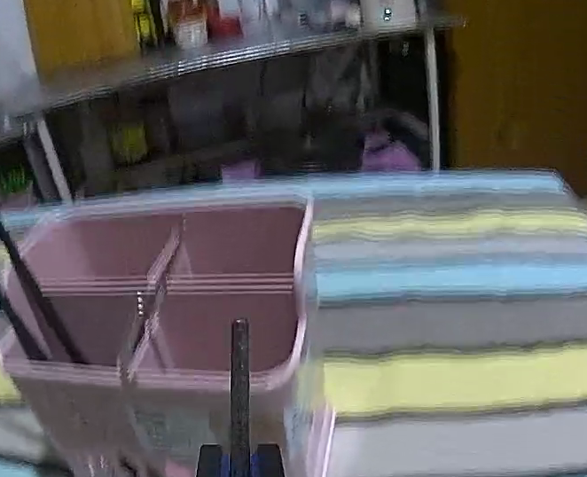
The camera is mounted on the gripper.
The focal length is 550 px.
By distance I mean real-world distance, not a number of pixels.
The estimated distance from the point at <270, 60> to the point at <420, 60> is 0.46 m.
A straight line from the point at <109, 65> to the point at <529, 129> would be 1.32 m long.
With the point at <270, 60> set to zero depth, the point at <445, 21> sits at -0.34 m.
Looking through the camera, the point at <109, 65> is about 1.41 m away.
